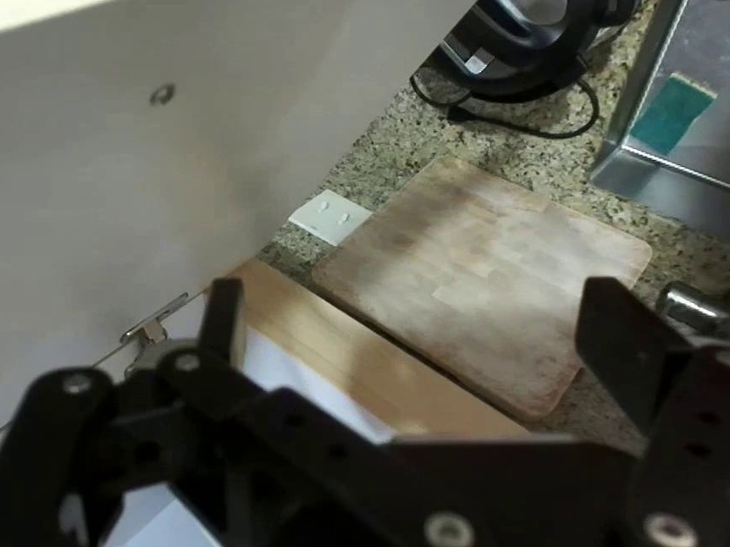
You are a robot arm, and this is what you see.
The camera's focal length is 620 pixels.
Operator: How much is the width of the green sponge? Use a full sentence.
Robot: Edge to edge, the green sponge spans 72 millimeters.
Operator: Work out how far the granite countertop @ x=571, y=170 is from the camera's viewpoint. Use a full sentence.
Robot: From the viewpoint of this photo, the granite countertop is 978 millimeters away.
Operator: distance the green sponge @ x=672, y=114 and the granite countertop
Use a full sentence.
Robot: The direct distance between the green sponge and the granite countertop works out to 181 millimeters.
